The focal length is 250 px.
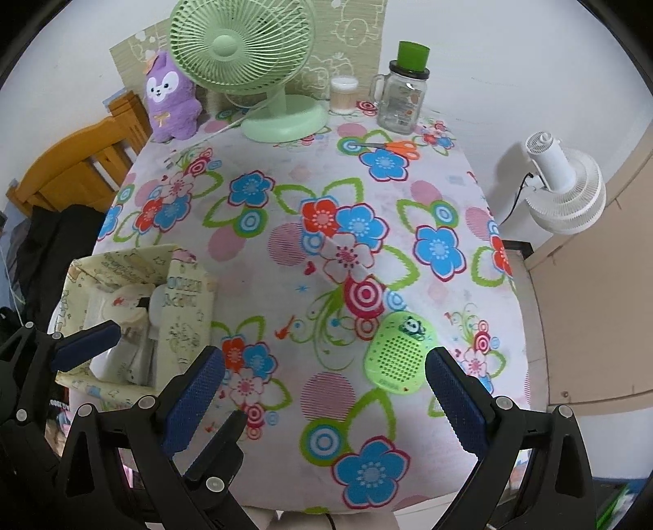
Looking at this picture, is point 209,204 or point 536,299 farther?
point 536,299

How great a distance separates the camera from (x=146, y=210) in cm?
34.7

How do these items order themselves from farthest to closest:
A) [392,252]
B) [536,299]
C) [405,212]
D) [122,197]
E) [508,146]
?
[536,299] > [508,146] > [122,197] > [405,212] > [392,252]

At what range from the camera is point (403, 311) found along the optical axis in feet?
0.902

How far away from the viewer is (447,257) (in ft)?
1.014

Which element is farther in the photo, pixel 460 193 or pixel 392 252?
pixel 460 193

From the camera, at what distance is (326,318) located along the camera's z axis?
0.916 ft

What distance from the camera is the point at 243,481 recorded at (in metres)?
0.203

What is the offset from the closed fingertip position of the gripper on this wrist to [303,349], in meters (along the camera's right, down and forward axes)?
(-0.024, 0.040, 0.136)

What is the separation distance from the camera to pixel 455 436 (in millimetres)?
221

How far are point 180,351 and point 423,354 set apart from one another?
248 millimetres

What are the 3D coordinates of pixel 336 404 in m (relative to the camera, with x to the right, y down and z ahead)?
(0.013, 0.133, 0.243)

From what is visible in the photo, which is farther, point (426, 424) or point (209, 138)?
point (209, 138)

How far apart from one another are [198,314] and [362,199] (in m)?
0.263

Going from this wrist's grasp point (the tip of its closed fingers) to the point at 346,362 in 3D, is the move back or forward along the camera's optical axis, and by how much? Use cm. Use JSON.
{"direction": "forward", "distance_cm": 13.1}

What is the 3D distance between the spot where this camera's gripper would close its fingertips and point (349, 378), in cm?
14.4

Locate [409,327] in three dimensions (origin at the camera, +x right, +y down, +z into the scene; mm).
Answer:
(96, 55, 267)

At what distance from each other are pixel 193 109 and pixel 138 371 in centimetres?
48.6

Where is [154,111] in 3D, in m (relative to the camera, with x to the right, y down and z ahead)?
(-0.350, -0.347, 0.341)

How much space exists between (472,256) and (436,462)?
27.4cm

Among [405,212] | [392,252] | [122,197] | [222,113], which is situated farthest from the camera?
[222,113]

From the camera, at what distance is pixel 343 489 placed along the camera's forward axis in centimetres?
20.2

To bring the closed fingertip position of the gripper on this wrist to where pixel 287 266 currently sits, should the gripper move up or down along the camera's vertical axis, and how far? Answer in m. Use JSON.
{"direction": "up", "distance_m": 0.052}

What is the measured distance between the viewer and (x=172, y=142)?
424mm

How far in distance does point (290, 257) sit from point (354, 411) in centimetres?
19.5

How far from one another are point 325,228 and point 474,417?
0.289 m

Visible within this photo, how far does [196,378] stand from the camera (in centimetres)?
8.1
